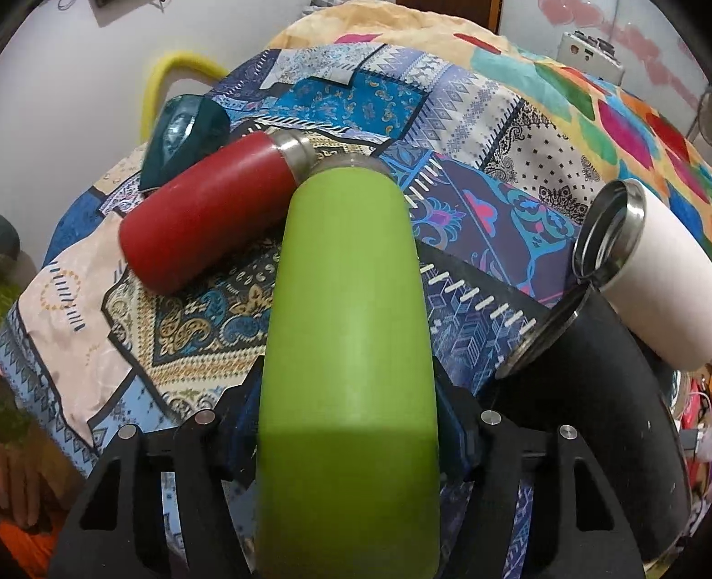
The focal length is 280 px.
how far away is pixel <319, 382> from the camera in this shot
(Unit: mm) 75 mm
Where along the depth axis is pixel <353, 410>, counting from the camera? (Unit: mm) 70 mm
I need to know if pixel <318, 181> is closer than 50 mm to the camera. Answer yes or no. No
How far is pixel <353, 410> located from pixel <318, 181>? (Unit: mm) 95 mm
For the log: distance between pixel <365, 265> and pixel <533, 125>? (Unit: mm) 378 mm
